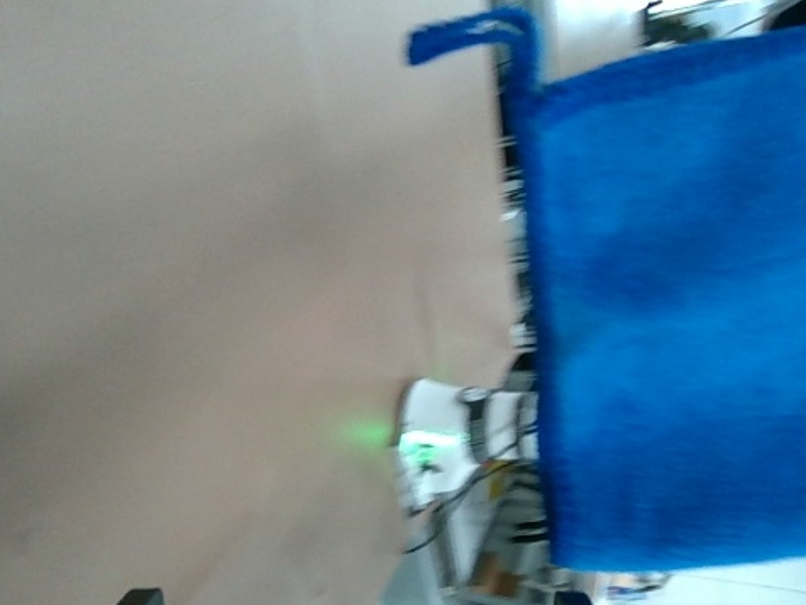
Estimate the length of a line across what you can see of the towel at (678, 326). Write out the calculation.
Actual size ≈ 16.2 cm
Edges: (673, 49), (683, 566)
Size in the image = sqrt((683 - 673)^2 + (566 - 49)^2) = 517 px
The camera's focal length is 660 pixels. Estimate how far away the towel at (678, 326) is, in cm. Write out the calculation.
Depth = focal length * actual size / size in the image = 660 * 16.2 / 517 = 20.7 cm
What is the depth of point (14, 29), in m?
0.475
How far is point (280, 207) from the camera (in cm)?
77.6
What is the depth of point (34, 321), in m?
0.499
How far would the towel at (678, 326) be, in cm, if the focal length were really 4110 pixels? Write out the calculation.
Depth = focal length * actual size / size in the image = 4110 * 16.2 / 517 = 128.8 cm
